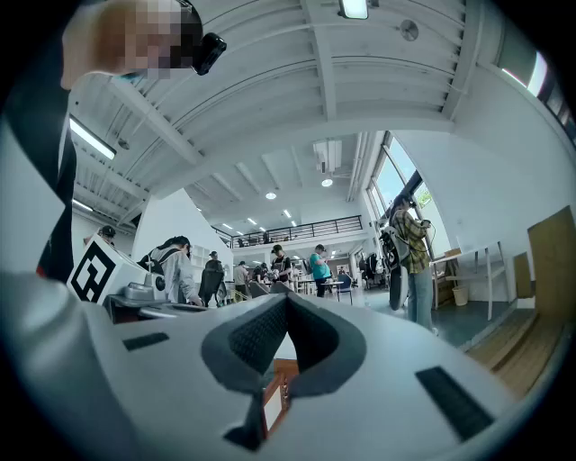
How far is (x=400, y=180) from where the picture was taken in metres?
2.994

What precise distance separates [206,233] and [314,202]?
15.513 feet

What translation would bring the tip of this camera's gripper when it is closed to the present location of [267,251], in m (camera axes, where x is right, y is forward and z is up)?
(-0.875, 5.678, -1.011)

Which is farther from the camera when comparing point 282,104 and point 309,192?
point 309,192

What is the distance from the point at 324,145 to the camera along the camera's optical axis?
4.209 meters

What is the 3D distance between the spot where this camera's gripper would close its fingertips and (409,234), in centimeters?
147.5

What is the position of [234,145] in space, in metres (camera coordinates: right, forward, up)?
(-0.686, 1.514, 1.048)

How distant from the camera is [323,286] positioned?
280.4cm

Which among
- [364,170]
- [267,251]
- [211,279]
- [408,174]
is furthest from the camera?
[267,251]

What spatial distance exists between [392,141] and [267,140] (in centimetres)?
377.1

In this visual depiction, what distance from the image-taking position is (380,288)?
4178 millimetres

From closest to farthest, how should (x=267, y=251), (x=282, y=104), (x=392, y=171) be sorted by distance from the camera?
1. (x=282, y=104)
2. (x=392, y=171)
3. (x=267, y=251)

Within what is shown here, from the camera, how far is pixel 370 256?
4762 millimetres

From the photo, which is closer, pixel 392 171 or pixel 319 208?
pixel 392 171

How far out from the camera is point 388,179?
3.679 meters

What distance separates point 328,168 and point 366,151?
5.575ft

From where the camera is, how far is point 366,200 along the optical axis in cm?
529.3

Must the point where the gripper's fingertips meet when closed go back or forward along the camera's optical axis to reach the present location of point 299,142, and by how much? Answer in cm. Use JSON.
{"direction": "forward", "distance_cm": 134.0}

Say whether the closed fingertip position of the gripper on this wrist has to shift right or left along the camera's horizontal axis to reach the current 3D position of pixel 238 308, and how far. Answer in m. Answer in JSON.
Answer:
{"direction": "left", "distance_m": 0.024}

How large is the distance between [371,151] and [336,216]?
10.386 ft

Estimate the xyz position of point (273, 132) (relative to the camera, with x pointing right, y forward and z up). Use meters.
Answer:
(-0.174, 1.389, 1.103)

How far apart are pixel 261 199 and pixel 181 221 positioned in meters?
4.106

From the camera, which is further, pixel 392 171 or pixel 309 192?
pixel 309 192

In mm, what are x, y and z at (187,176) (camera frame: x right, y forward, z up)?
(-1522, 1706, 777)

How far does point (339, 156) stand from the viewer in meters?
4.650

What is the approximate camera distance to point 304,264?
3.217 m

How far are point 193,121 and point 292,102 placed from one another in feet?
3.902
